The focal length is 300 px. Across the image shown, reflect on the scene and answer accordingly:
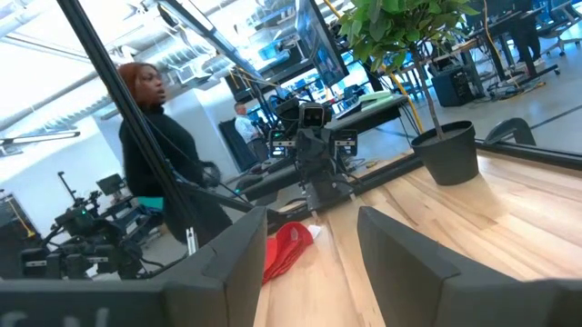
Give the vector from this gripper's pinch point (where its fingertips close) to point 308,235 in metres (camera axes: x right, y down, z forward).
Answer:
(0.034, 0.133, 0.527)

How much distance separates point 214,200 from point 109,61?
1.416 feet

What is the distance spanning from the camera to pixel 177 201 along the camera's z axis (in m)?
0.775

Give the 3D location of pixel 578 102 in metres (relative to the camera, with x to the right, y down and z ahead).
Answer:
(2.704, -0.590, 2.722)

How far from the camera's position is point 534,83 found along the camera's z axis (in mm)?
3716

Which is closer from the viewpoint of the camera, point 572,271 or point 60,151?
point 572,271

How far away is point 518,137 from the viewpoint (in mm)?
631

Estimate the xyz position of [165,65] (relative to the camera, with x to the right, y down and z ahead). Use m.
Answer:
(-2.032, -1.647, 4.844)

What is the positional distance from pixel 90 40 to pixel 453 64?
5.081 meters

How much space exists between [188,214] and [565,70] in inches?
201.41

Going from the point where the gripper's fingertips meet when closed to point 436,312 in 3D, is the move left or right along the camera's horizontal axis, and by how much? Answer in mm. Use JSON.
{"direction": "right", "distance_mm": 20}

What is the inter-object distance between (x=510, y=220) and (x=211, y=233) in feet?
2.189

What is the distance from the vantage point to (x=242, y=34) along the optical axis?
16.176 ft

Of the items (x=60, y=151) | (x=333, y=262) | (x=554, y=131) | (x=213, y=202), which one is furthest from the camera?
(x=60, y=151)

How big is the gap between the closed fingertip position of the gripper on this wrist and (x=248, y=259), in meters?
0.041

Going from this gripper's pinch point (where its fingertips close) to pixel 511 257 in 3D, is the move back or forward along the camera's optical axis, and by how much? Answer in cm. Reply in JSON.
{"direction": "forward", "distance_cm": 24.1}

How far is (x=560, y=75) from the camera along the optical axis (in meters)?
3.702

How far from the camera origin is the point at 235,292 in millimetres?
63

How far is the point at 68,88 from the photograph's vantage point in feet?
14.033

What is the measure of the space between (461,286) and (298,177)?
1.098 m

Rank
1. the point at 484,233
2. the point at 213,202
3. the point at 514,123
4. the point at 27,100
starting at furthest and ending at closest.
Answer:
the point at 27,100 > the point at 213,202 > the point at 514,123 > the point at 484,233

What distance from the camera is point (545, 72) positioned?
3767 millimetres

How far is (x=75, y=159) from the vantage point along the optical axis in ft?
14.876

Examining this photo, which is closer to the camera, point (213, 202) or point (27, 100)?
point (213, 202)

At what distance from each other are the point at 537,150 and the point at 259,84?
4941 mm

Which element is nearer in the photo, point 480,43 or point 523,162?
point 523,162

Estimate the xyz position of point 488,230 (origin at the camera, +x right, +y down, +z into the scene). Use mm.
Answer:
(284, 92, 413)
